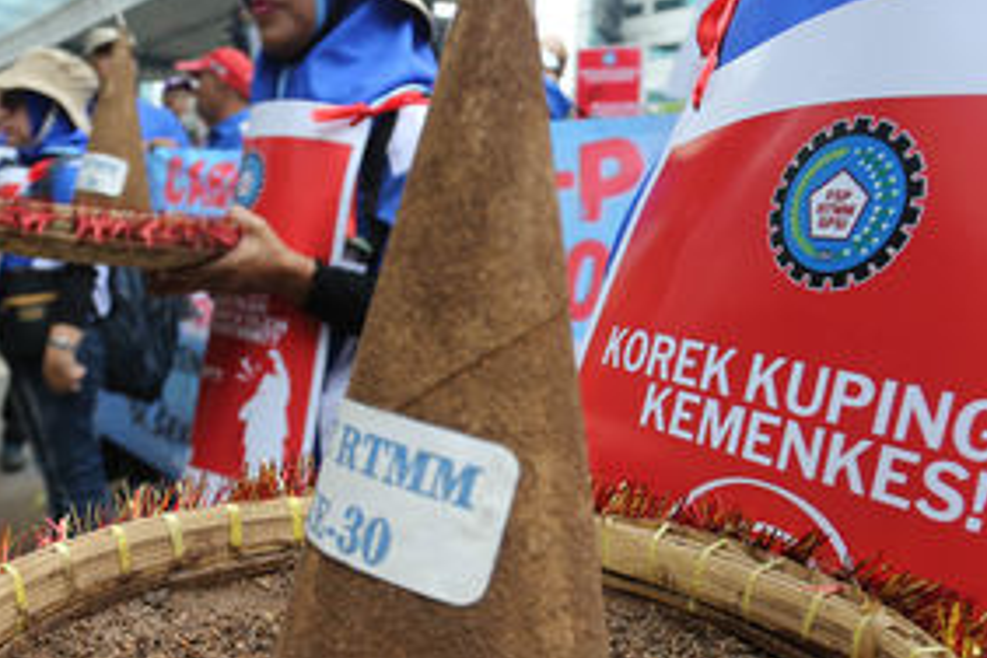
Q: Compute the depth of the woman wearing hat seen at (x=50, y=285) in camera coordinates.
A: 3.63 m.
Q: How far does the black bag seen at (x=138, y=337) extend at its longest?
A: 0.37 m.
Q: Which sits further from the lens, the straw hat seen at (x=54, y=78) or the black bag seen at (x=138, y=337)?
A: The straw hat.
